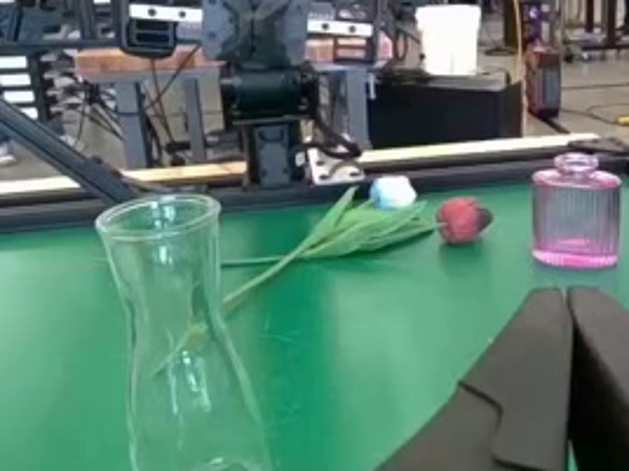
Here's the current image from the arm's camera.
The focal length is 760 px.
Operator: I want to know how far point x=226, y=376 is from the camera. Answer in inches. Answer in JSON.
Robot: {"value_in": 13.1}
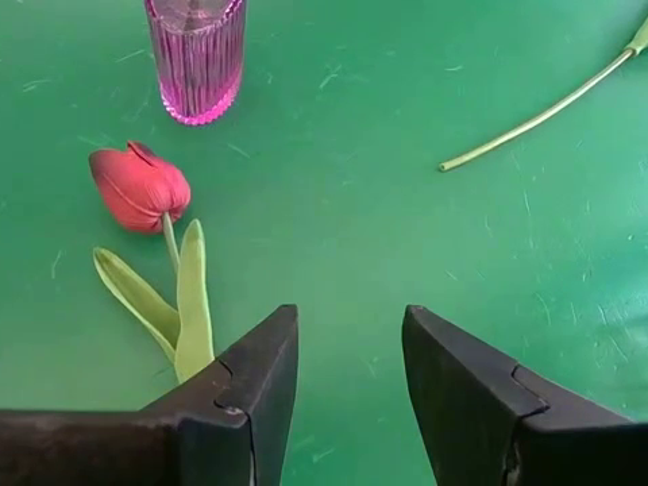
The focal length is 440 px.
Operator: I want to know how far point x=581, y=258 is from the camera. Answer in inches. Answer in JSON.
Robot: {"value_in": 11.3}
